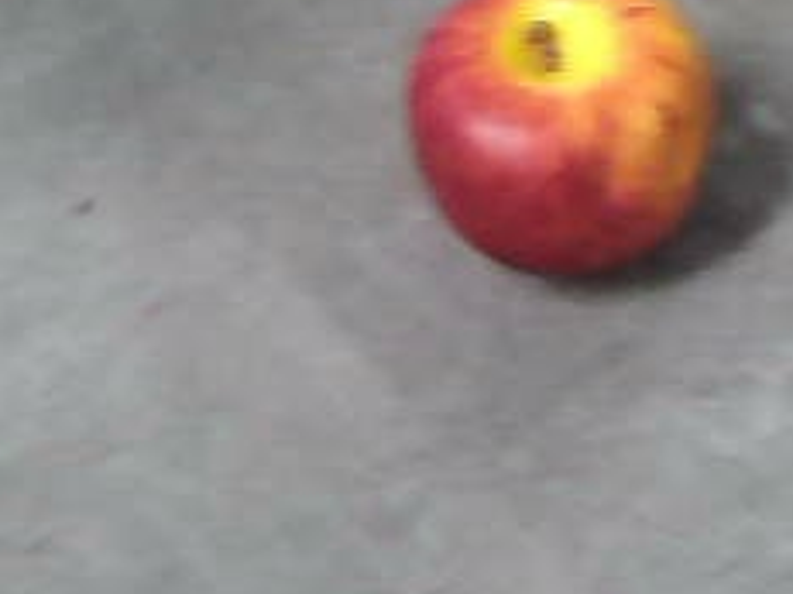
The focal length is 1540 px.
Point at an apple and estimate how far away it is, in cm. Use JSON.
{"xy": [561, 80], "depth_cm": 34.9}
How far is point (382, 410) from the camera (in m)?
0.385
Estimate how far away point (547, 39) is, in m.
0.358
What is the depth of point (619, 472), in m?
0.365
